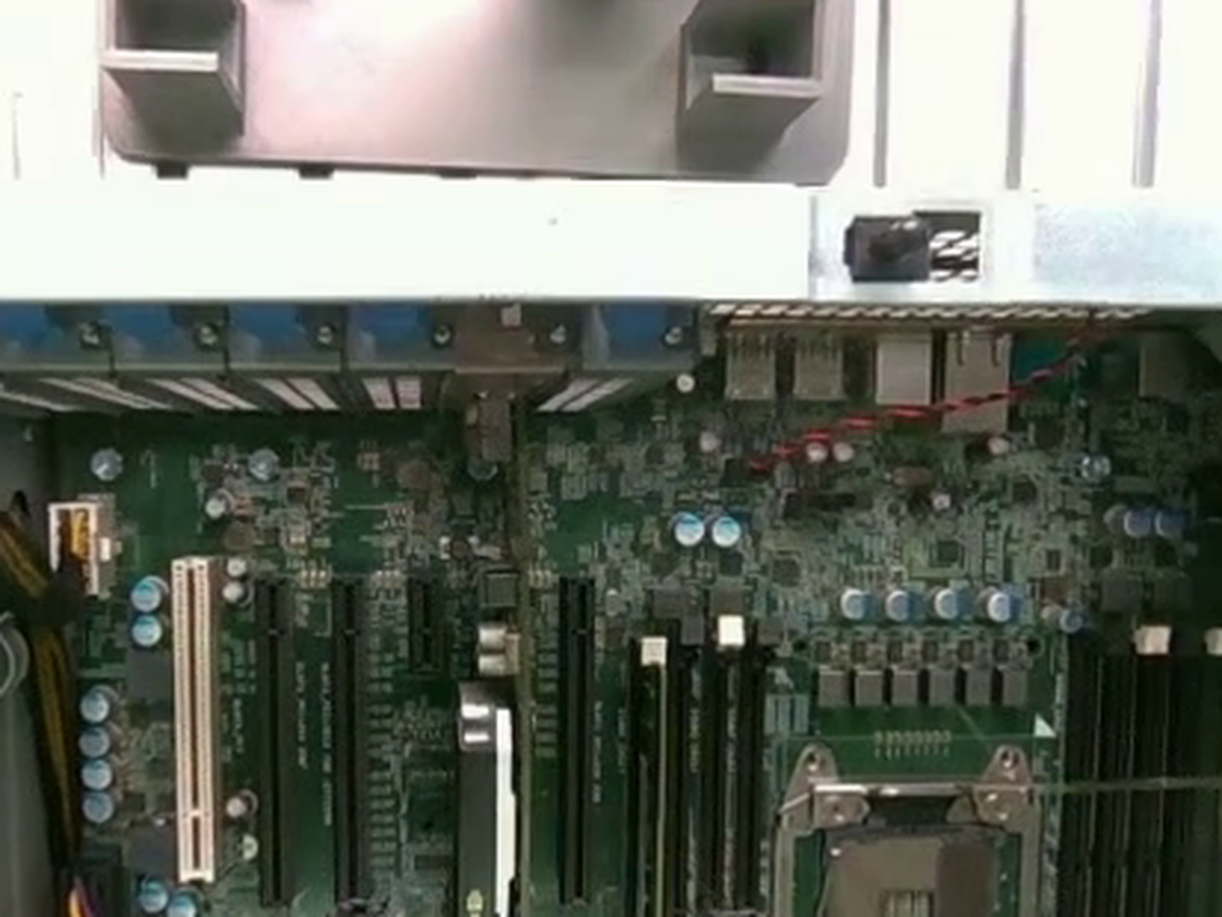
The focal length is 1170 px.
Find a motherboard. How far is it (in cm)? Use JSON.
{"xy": [761, 554], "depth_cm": 32.0}
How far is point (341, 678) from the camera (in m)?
0.316
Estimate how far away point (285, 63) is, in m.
0.320
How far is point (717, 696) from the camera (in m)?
0.319
